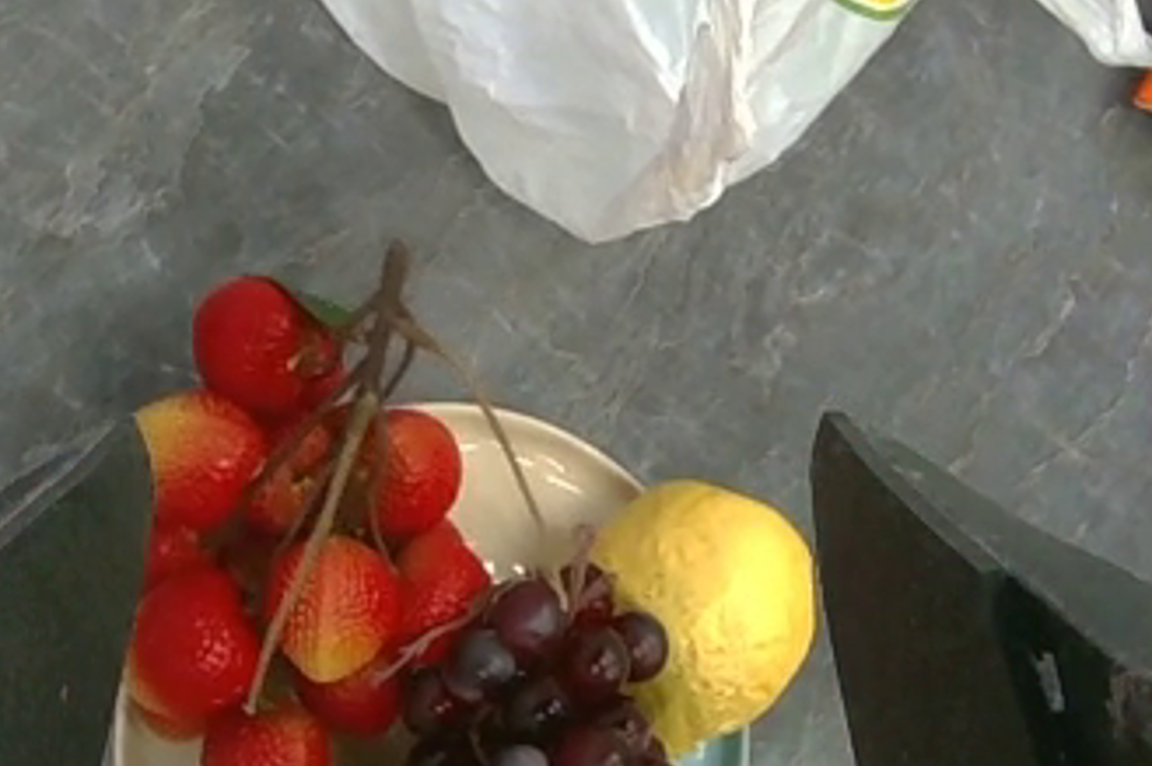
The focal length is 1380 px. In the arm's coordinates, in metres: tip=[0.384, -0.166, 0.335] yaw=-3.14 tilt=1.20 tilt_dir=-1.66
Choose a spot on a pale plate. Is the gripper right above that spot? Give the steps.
Pale plate: pixel (561, 459)
Spot straight below the gripper: (283, 612)
Offset right in the image ~ 0.100 m
Offset up in the image ~ 0.058 m
Image right, in the arm's axes = (cos(yaw), sin(yaw)) = (cos(-3.14), sin(-3.14)) = (-1.000, -0.002)
Image up, in the arm's axes = (-sin(yaw), cos(yaw)) = (0.002, -1.000)
Move = offset right * image right + offset up * image up = 0.100 * (-1.000, -0.002) + 0.058 * (0.002, -1.000) = (-0.100, -0.058) m
New position = tip + move = (0.384, -0.166) + (-0.100, -0.058) = (0.284, -0.224) m
Distance to move = sqrt((-0.100)**2 + (-0.058)**2) = 0.116 m
Lined up (within 0.02 m)? 0.116 >= 0.02, so no
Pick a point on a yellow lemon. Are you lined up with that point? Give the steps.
Yellow lemon: pixel (716, 603)
Spot straight below the gripper: (283, 612)
Offset right in the image ~ 0.128 m
Offset up in the image ~ 0.005 m
Image right, in the arm's axes = (cos(yaw), sin(yaw)) = (cos(-3.14), sin(-3.14)) = (-1.000, -0.002)
Image up, in the arm's axes = (-sin(yaw), cos(yaw)) = (0.002, -1.000)
Move = offset right * image right + offset up * image up = 0.128 * (-1.000, -0.002) + 0.005 * (0.002, -1.000) = (-0.128, -0.005) m
New position = tip + move = (0.384, -0.166) + (-0.128, -0.005) = (0.256, -0.171) m
Distance to move = sqrt((-0.128)**2 + (-0.005)**2) = 0.128 m
Lined up (within 0.02 m)? 0.128 >= 0.02, so no
